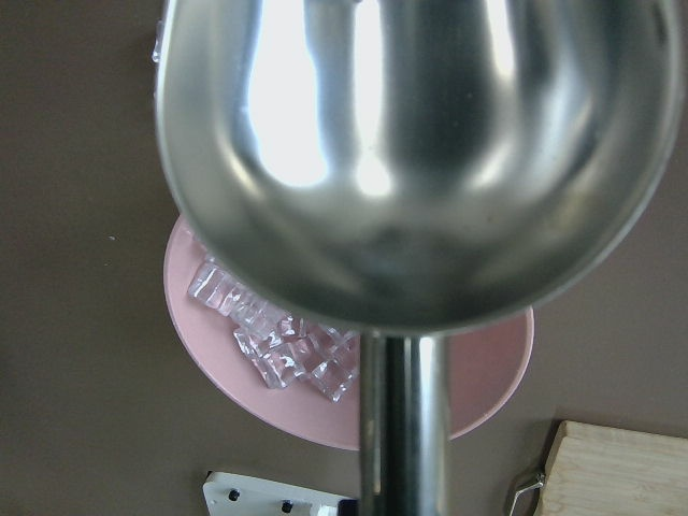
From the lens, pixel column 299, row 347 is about 332 millimeters away.
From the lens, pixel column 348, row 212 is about 167 millimeters away.
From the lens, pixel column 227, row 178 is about 156 millimeters away.
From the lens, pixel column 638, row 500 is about 396 millimeters away.
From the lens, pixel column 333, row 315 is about 139 millimeters away.
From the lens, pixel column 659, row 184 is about 281 millimeters away.
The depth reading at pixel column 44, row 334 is 484 millimeters.
